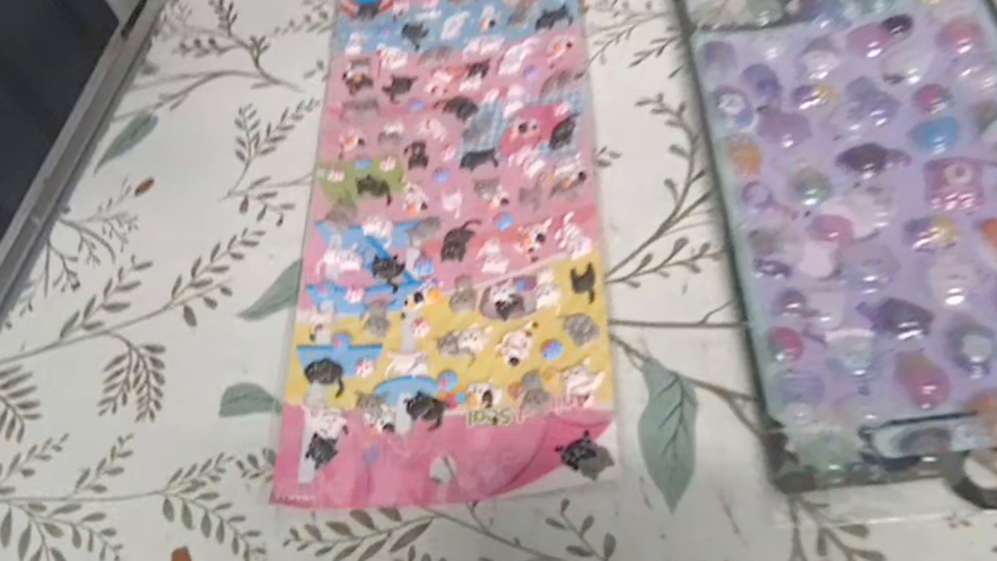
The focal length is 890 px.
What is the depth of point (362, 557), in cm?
23.1
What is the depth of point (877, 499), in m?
0.20
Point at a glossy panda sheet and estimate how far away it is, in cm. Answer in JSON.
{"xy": [450, 350], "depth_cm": 25.8}
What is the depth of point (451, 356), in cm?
25.8
